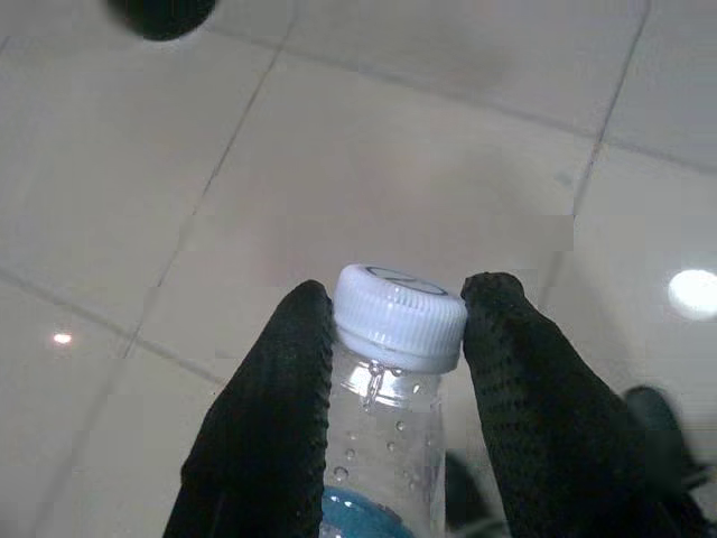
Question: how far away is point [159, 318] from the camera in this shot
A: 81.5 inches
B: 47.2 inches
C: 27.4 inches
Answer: C

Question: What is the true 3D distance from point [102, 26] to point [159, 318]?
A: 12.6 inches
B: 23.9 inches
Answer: B

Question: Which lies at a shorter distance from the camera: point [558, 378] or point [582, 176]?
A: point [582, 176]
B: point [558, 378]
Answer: B

